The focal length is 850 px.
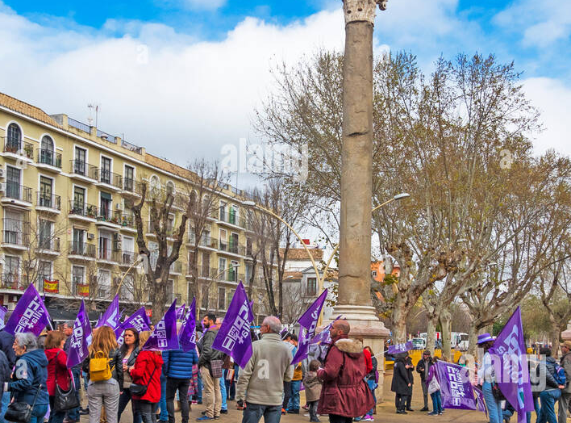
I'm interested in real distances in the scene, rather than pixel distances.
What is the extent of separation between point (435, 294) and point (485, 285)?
1.97 metres

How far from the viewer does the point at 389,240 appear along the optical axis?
29807 millimetres

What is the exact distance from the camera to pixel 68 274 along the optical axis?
5254cm

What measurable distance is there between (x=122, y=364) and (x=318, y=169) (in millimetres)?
19097

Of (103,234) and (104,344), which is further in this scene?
(103,234)

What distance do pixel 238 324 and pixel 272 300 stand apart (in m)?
29.2

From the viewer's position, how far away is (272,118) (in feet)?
99.0

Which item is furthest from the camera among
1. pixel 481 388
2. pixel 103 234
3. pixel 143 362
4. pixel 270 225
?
pixel 103 234

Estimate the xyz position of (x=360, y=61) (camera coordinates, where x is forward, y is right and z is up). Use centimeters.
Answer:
(1867, 165, 328)

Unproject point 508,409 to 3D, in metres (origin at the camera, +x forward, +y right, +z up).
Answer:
(15.57, 4.03, -3.58)

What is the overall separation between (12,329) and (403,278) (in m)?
15.1

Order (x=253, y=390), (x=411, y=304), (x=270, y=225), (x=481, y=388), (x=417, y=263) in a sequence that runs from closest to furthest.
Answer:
(x=253, y=390) → (x=481, y=388) → (x=411, y=304) → (x=417, y=263) → (x=270, y=225)

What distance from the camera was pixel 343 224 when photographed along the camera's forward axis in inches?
732

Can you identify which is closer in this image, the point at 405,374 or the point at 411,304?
the point at 405,374

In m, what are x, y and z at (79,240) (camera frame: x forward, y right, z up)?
(54.66, -13.30, -1.85)

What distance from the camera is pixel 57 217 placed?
2059 inches

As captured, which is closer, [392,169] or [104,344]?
[104,344]

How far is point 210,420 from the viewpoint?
15.1 metres

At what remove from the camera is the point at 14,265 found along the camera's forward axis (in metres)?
47.4

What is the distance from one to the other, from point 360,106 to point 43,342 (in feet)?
32.6

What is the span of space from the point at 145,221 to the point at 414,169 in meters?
35.7

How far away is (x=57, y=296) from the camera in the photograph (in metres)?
49.1

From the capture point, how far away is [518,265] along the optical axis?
115 feet
